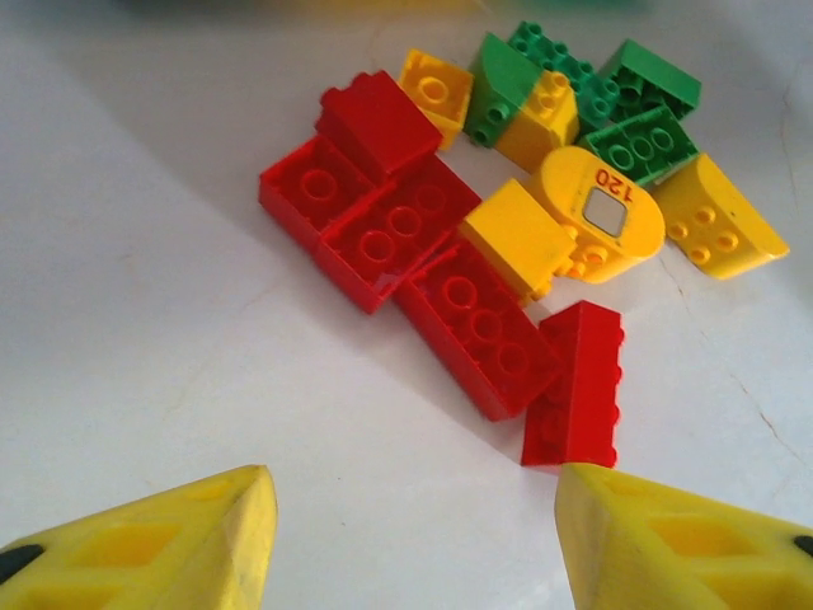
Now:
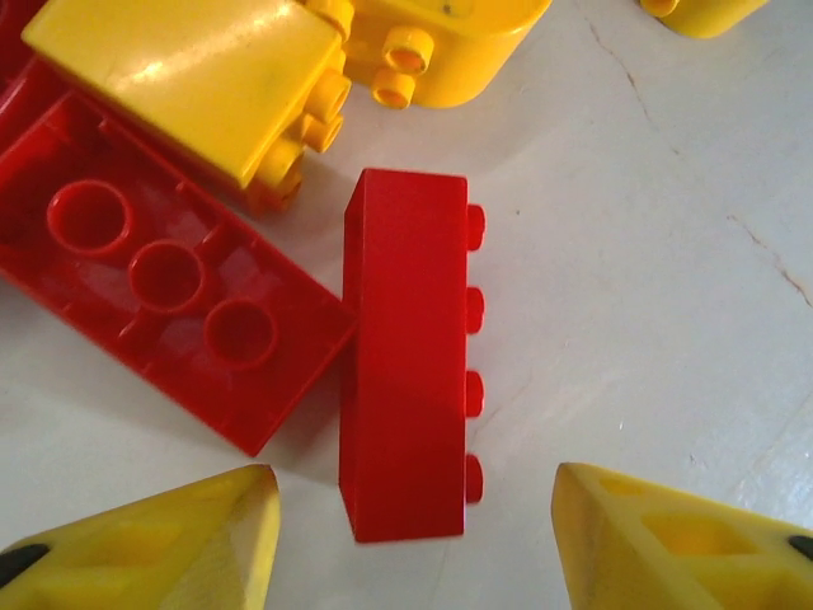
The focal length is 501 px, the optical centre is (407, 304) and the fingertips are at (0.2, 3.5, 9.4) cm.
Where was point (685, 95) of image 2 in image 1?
[708, 305]
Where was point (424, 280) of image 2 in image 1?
[601, 354]
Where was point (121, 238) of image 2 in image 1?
[470, 304]
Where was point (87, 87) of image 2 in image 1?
[478, 241]
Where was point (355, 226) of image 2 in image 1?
[551, 330]
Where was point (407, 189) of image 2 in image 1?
[597, 313]
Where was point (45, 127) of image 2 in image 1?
[453, 252]
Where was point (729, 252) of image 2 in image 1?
[731, 394]
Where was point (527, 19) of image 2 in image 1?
[649, 254]
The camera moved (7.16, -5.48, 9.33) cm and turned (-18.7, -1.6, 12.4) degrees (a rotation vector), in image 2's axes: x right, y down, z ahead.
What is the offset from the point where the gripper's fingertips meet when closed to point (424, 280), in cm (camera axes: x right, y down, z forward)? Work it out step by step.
In image 1: (601, 354)
Lens distortion: small
Without the rotation = (601, 354) rotated by (18.7, 1.6, -12.4) degrees = (613, 142)
Parallax in x = 613 - 424 = 189 px
Pixels from centre = 613 - 407 = 206 px
Depth = (focal length * move right - pixels from centre * move ahead) / parallax = (501 * 7.16 - 206 * 9.33) / 189 = (3587.16 - 1921.98) / 189 = 1665.18 / 189 = 8.8 cm
Right of the camera = (x - centre x) * depth / focal length = (424 - 407) * 8.8 / 501 = 0.3 cm
Down from the camera = (y - centre y) * depth / focal length = (280 - 304) * 8.8 / 501 = -0.4 cm
Offset = (right, down, depth) - fingertips = (0.3, -0.4, 8.8) - (0.2, 3.5, 9.4) = (0.1, -3.9, -0.6) cm
Would closing now pinch that exact spot? no
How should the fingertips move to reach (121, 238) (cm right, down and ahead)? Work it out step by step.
In image 1: (470, 304)
Lens distortion: small
Without the rotation = (470, 304) rotated by (18.7, 1.6, -12.4) degrees = (468, 119)
Parallax in x = 468 - 121 = 347 px
Pixels from centre = 468 - 407 = 61 px
Depth = (focal length * move right - pixels from centre * move ahead) / parallax = (501 * 7.16 - 61 * 9.33) / 347 = (3587.16 - 569.13) / 347 = 3018.03 / 347 = 8.7 cm
Right of the camera = (x - centre x) * depth / focal length = (121 - 407) * 8.7 / 501 = -5.0 cm
Down from the camera = (y - centre y) * depth / focal length = (238 - 304) * 8.7 / 501 = -1.1 cm
Offset = (right, down, depth) - fingertips = (-5.0, -1.1, 8.7) - (0.2, 3.5, 9.4) = (-5.2, -4.6, -0.7) cm
Would closing now pinch that exact spot? no
